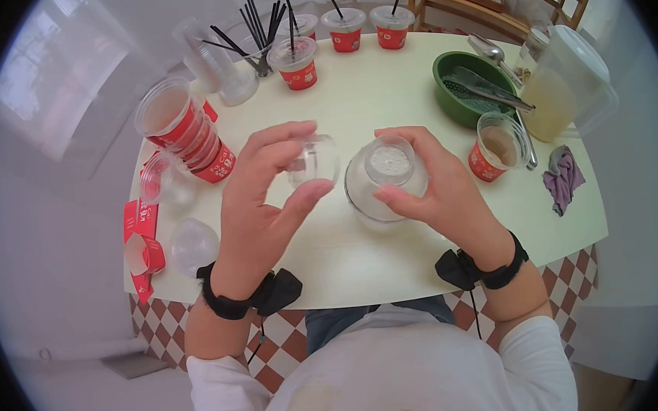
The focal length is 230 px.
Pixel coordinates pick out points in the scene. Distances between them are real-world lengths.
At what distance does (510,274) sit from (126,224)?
2.555 ft

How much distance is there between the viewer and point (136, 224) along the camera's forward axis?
1.442ft

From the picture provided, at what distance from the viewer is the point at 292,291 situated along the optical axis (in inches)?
8.89

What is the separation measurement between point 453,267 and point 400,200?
126 millimetres

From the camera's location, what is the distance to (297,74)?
40.2 cm

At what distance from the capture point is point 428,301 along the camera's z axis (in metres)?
0.45

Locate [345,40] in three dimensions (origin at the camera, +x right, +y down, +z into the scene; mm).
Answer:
(35, -362, 417)

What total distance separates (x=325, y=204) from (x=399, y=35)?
0.42 meters

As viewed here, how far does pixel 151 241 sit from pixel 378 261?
44.8cm

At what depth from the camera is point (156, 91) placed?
0.24 metres

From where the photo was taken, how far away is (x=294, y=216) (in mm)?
158

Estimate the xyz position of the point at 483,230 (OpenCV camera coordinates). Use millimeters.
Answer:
(133, 22, 170)

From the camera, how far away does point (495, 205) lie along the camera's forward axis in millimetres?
319

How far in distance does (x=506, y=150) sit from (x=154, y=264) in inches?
26.92

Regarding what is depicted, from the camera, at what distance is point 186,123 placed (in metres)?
0.27

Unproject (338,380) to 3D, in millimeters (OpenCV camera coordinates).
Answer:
(10, 191, 204)

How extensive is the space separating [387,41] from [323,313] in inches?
24.62

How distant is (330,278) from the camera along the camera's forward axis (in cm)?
33.5
